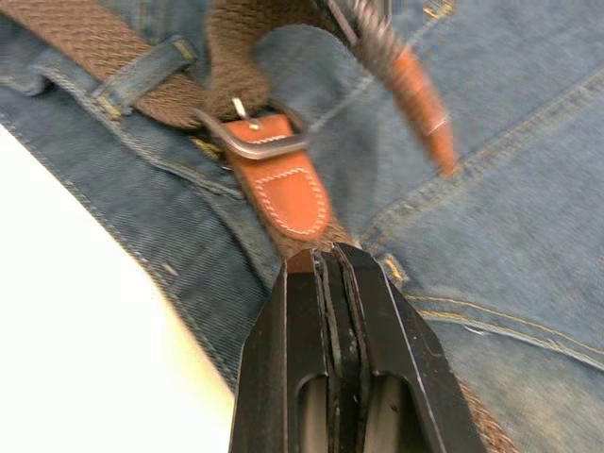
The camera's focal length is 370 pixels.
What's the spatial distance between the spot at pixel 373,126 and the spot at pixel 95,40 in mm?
109

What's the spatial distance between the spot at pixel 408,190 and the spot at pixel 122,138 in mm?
111

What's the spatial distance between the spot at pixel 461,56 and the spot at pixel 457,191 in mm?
75

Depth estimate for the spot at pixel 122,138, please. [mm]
125

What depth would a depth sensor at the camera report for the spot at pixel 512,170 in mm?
168

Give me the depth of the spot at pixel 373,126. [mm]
159

